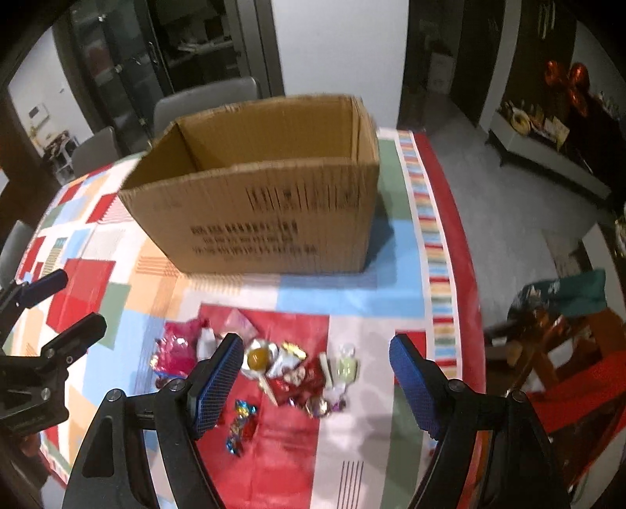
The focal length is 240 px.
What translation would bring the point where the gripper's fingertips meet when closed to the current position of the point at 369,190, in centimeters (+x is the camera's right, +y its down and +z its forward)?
(3.6, -9.3, 3.5)

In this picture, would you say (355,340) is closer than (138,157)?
Yes

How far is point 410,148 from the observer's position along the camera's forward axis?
399mm

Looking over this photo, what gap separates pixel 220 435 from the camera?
0.648 feet

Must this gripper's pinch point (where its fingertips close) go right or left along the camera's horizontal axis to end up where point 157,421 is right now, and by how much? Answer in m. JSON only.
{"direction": "left", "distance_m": 0.052}

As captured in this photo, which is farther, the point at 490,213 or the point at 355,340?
the point at 490,213

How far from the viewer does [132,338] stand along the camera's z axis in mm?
252

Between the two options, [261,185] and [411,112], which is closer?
[261,185]

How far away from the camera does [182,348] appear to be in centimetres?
22.1

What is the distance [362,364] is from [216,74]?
3.664m

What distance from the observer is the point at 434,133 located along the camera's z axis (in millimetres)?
1694

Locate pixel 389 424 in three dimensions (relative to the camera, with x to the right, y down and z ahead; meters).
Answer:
(0.072, 0.154, 0.197)

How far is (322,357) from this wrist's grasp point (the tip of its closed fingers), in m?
0.103

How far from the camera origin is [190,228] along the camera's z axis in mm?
203

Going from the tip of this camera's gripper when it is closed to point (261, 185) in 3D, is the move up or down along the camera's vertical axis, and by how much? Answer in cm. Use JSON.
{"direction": "up", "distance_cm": 9.6}

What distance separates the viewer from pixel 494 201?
50.60 inches

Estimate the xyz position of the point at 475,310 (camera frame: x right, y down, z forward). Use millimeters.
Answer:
(188, 48, 240)

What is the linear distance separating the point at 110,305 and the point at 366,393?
391 mm

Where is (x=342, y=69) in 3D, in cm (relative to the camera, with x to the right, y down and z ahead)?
(12.4, -96.6, 86.0)

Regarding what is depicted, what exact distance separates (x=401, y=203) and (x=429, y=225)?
5.3 cm

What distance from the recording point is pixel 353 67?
84.6cm

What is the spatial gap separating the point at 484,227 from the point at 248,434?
151.7 centimetres

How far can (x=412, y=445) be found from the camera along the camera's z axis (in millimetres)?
182

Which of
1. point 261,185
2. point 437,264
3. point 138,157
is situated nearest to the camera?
point 261,185

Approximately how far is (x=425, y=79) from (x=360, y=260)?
336.8 cm

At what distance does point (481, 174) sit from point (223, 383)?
2.014 metres

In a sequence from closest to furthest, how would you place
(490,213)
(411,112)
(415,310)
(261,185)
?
1. (261,185)
2. (415,310)
3. (490,213)
4. (411,112)
